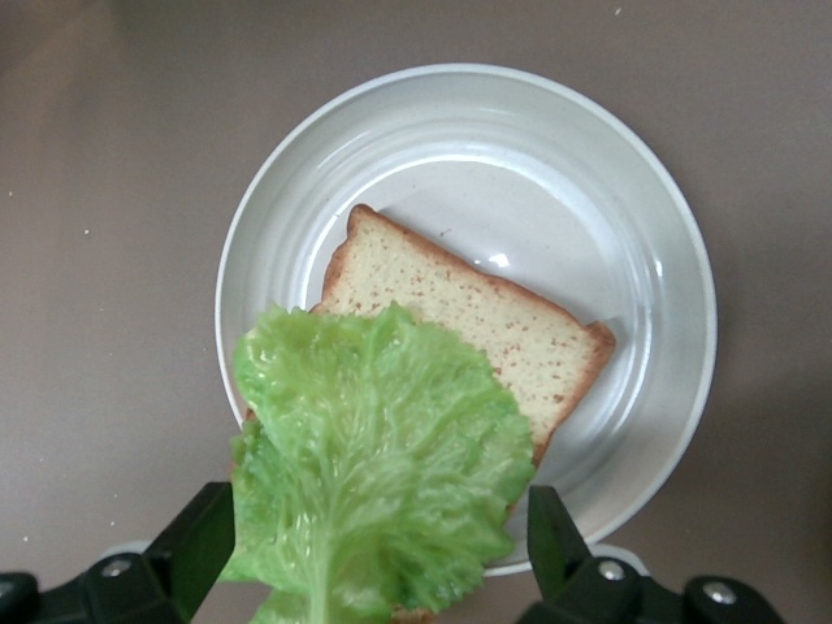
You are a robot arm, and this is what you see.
Operator: what's the forward distance to the bread slice from the fingertips along the gripper's pointing direction
Robot: 1.3 in
Operator: In this wrist-cam shot, is the bread slice right of the fingers?
A. Yes
B. No
Robot: A.
Operator: The bread slice - up or down from the gripper's centerline in the wrist image?
A. up
B. down
Robot: A.
